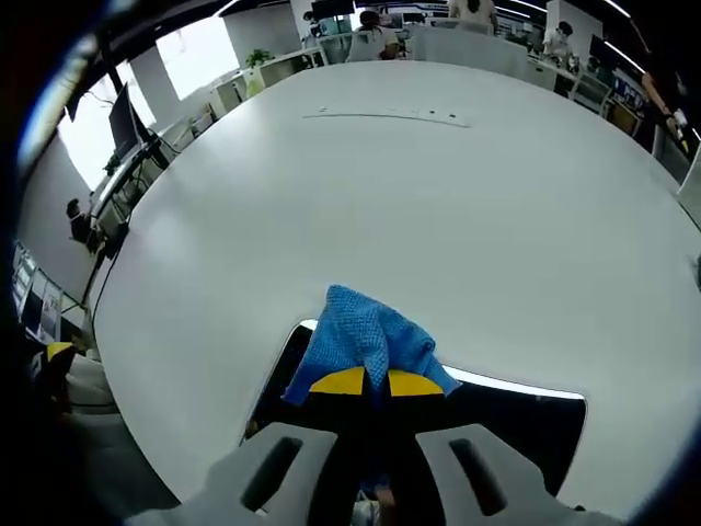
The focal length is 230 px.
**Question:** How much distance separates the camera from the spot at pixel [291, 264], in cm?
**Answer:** 19.0 centimetres or so.

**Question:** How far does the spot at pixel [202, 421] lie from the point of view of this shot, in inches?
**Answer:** Roughly 4.9 inches from the viewpoint.

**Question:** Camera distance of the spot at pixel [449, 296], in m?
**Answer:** 0.155 metres.

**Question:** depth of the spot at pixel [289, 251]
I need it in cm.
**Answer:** 19.8 centimetres.

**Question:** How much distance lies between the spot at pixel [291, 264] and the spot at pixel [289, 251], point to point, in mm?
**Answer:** The distance is about 15 millimetres.

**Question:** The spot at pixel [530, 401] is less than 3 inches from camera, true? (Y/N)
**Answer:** N

